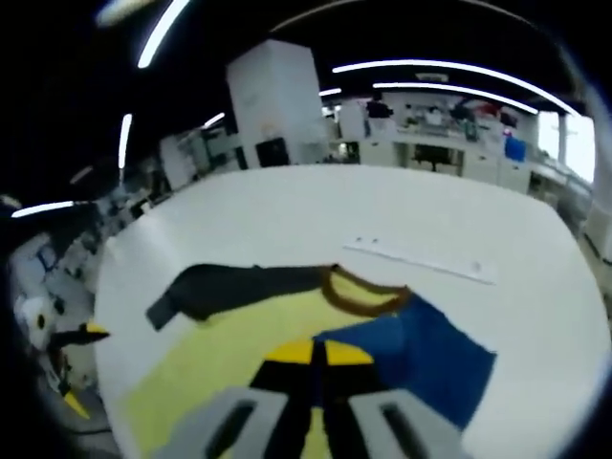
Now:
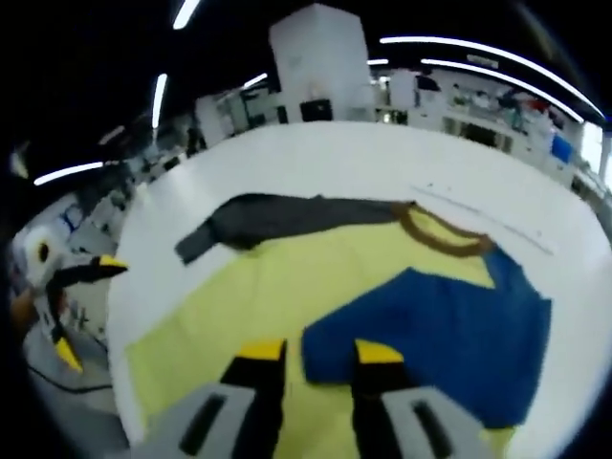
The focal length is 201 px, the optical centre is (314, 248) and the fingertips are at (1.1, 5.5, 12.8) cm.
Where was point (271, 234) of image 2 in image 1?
[219, 307]
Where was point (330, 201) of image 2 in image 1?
[265, 271]
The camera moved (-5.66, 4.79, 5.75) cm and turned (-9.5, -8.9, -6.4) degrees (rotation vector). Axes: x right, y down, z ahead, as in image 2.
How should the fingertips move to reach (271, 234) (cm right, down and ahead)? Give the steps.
Same point in image 1: (219, 307)
Lens distortion: too large to triangulate
Depth ≈ 26.1 cm
Right of the camera ≈ -5.8 cm
Down from the camera ≈ -1.8 cm
From the fingertips = (right, down, depth) - fingertips = (-5.8, -1.8, 26.1) - (1.1, 5.5, 12.8) = (-6.9, -7.3, 13.3) cm
Would closing now pinch that exact spot? no
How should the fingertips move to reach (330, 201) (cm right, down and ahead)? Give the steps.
Same point in image 1: (265, 271)
Lens distortion: small
With the camera's turn undone = (265, 271) rotated by (9.5, 8.9, 6.4) degrees = (297, 234)
Parallax in x = 297 - 330 = -33 px
Pixels from centre = 297 - 314 = -17 px
Depth = (focal length · move right - pixels from centre · move ahead) / parallax = (201 · (-5.66) - (-17) · 5.75) / (-33) = (-1137.66 - (-97.75)) / (-33) = -1039.91 / (-33) = 31.5 cm
Right of the camera ≈ 2.5 cm
Down from the camera ≈ -7.6 cm
From the fingertips = (right, down, depth) - fingertips = (2.5, -7.6, 31.5) - (1.1, 5.5, 12.8) = (1.4, -13.1, 18.7) cm
Would closing now pinch that exact spot? no
